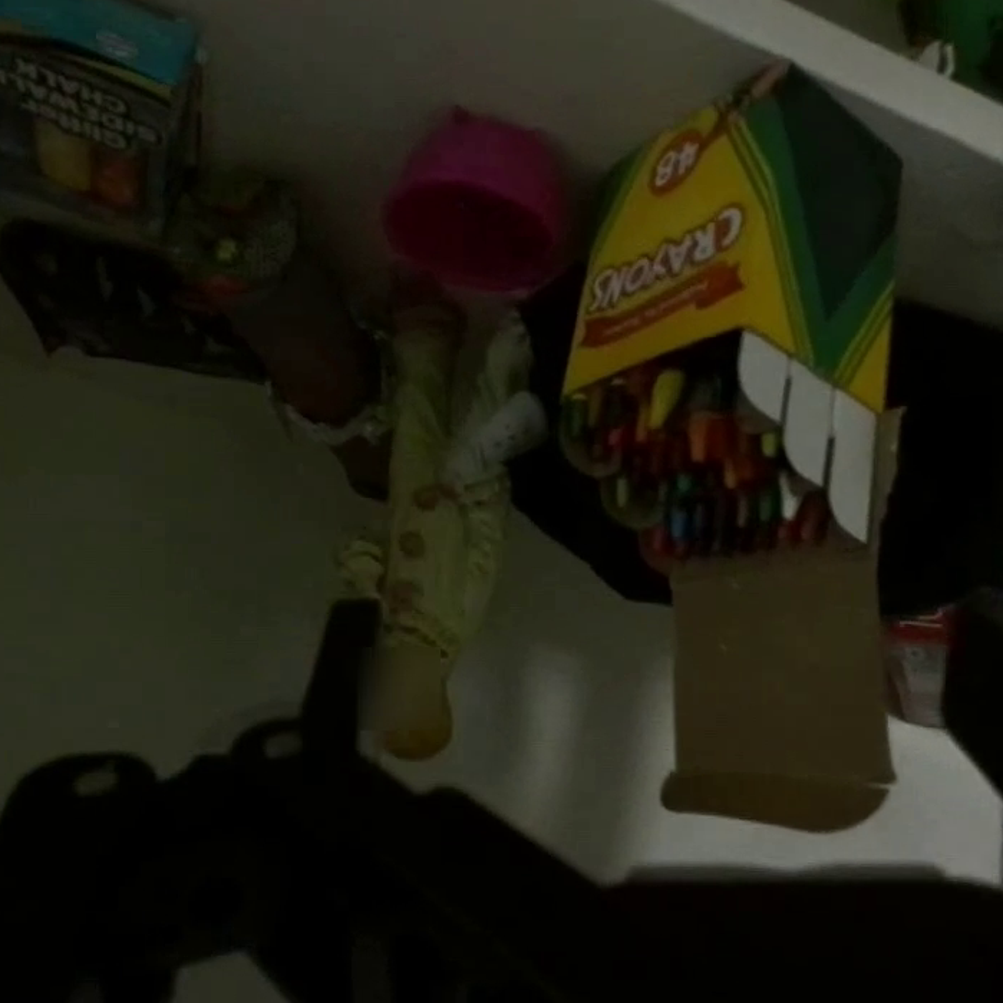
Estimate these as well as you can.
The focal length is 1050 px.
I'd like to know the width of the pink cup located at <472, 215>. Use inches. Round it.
~2 in
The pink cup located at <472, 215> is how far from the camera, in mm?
~352 mm
